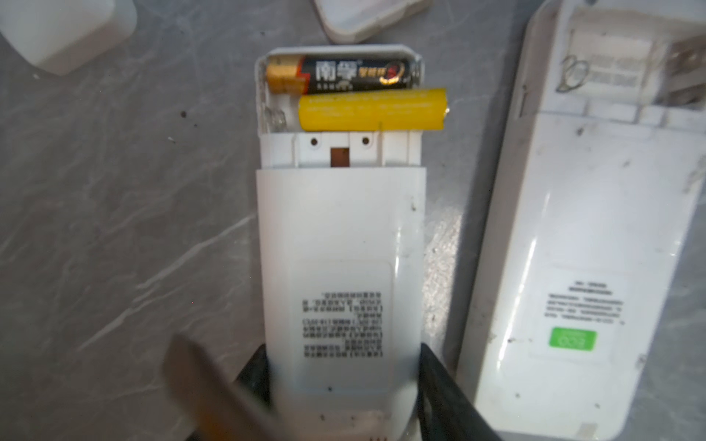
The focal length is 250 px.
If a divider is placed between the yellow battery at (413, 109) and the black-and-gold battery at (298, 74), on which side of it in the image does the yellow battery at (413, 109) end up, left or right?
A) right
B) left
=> A
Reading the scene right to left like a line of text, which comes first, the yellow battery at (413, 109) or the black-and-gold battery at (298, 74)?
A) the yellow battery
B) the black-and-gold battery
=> A
